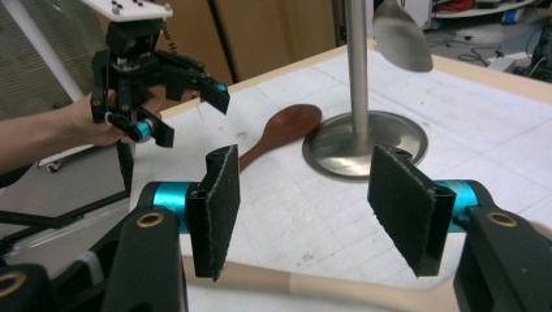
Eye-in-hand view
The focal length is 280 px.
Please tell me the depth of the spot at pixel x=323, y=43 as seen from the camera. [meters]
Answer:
About 2.018 meters
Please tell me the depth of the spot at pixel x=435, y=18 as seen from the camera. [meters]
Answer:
About 2.445 meters
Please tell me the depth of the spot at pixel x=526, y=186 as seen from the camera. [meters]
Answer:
About 0.248 meters
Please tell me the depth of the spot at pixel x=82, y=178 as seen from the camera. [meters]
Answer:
About 1.701 meters
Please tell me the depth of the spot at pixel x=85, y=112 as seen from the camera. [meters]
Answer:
About 0.325 meters
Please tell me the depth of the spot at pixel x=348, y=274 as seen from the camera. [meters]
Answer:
About 0.221 meters
